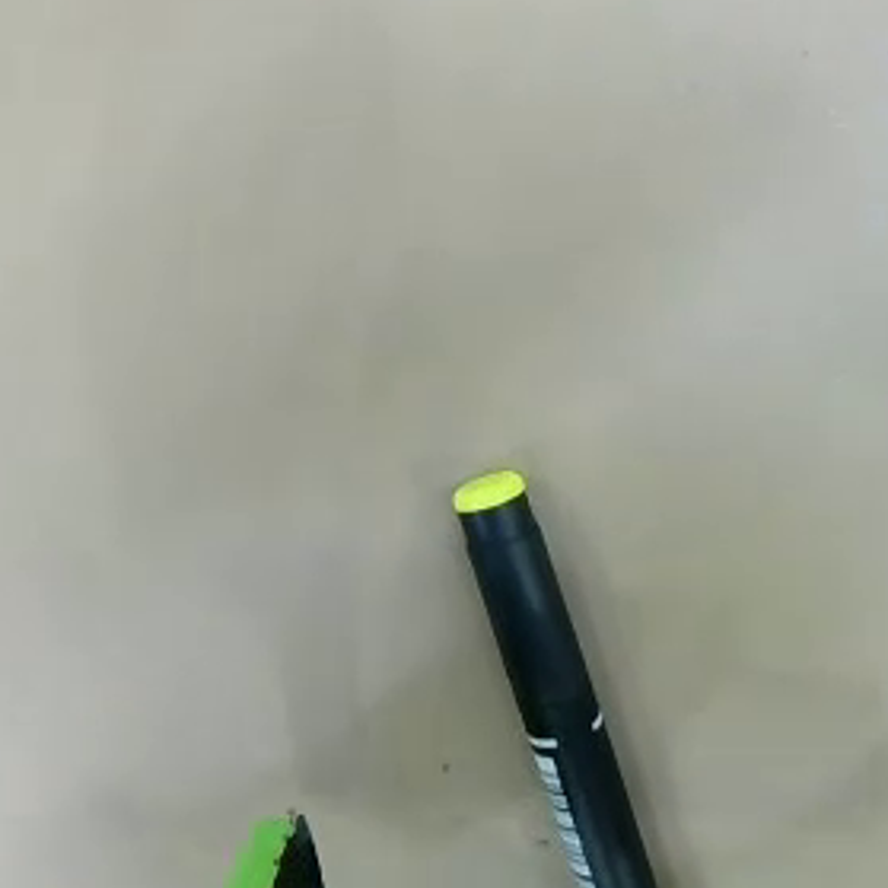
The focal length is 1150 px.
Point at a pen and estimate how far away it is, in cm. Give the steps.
Pixel: (555, 714)
Edge pixels: (560, 846), (636, 822)
Size in pixels = sqrt((636 - 560)**2 + (846 - 822)**2) = 80 px
Real size ~ 1.1 cm
Distance from the camera = focal length * real size / size in pixels = 1150 * 1.1 / 80 = 15.8 cm
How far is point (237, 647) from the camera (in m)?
0.158
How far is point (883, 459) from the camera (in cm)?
14.5
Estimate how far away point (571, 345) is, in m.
0.144
